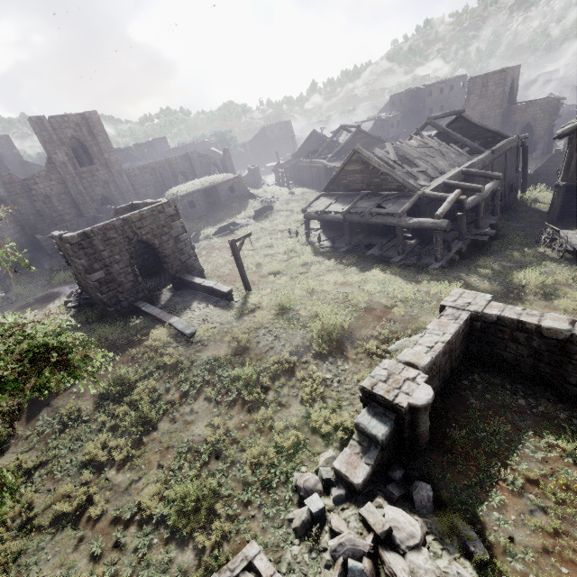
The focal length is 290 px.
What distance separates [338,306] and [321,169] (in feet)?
85.6

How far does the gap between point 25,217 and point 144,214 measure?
20.8 m

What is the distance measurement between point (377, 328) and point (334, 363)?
8.68 ft

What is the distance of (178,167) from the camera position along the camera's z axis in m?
37.7

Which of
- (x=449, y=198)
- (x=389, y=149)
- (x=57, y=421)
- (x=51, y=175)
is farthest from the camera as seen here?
(x=51, y=175)

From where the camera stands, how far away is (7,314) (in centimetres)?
1752

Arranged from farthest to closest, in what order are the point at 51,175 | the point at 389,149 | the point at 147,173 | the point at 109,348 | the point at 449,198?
the point at 147,173 → the point at 51,175 → the point at 389,149 → the point at 449,198 → the point at 109,348

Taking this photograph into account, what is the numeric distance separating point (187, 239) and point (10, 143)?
47415 mm

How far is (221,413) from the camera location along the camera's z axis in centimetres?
986

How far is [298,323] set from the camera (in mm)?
13172

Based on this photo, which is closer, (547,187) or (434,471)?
(434,471)

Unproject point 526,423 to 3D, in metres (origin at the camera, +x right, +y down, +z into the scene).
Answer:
(6.80, 3.86, 8.26)

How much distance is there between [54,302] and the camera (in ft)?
65.6

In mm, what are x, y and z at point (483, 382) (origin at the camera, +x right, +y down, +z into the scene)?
(6538, 3156, 9664)

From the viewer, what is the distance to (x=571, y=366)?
8375 millimetres

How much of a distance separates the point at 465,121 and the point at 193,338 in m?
29.9

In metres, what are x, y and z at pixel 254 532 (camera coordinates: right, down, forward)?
(-0.78, 5.65, 6.69)

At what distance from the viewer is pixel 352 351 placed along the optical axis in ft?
38.4

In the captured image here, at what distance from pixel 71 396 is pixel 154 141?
75240 mm

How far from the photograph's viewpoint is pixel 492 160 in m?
22.1

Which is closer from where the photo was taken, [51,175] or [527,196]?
[527,196]

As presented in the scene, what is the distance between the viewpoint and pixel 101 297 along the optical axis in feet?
50.6

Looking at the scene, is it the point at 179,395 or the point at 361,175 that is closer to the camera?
the point at 179,395
